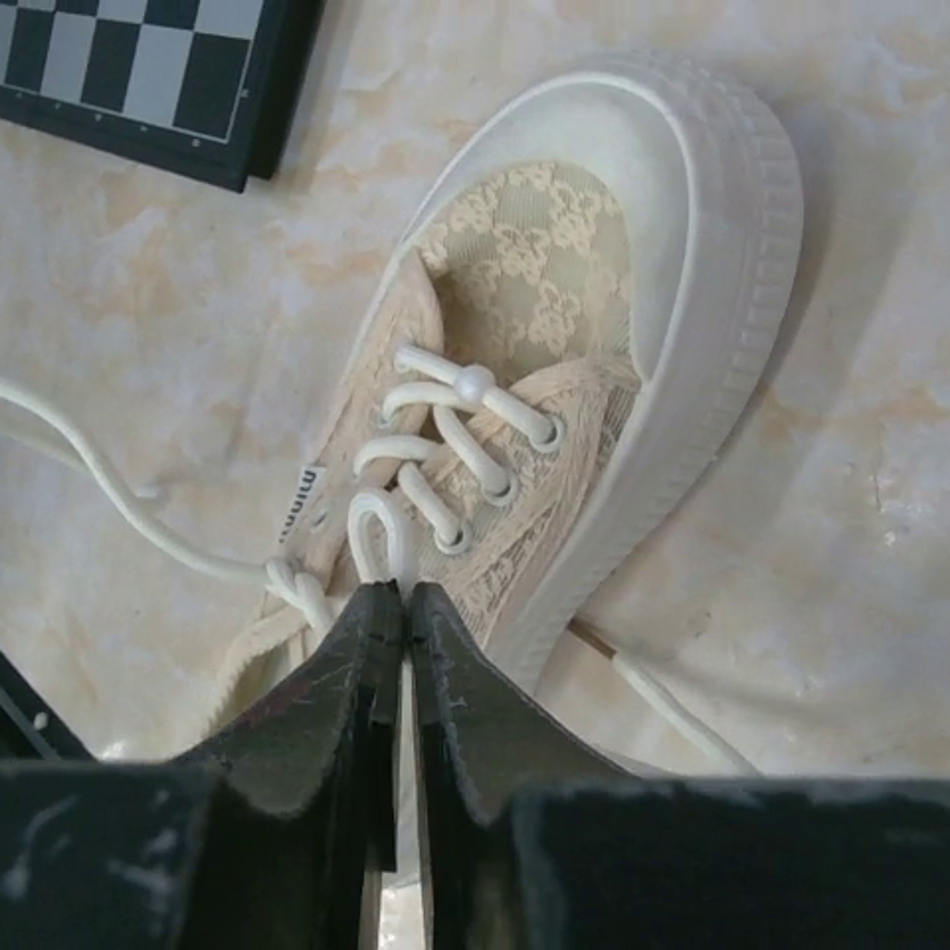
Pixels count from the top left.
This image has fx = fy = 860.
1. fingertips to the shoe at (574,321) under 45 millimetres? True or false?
false
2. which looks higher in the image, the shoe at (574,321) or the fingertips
the shoe at (574,321)
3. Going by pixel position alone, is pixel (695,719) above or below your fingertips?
below
